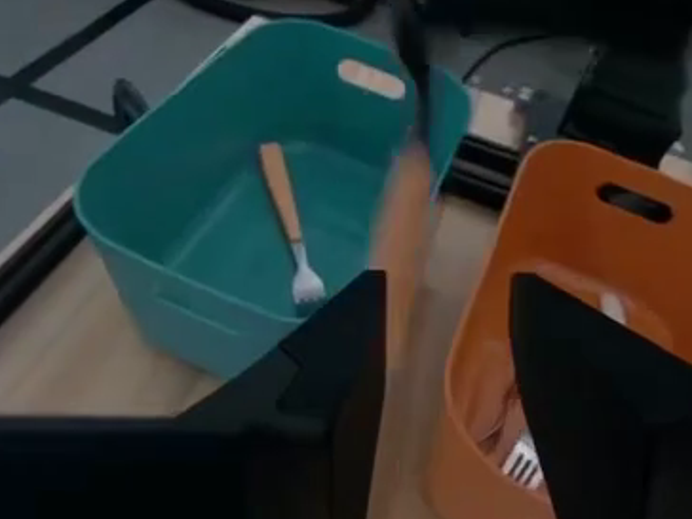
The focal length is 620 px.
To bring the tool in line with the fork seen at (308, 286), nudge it left.
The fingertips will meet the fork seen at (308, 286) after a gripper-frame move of 3.2 inches left, 6.4 inches down and 12.3 inches forward.
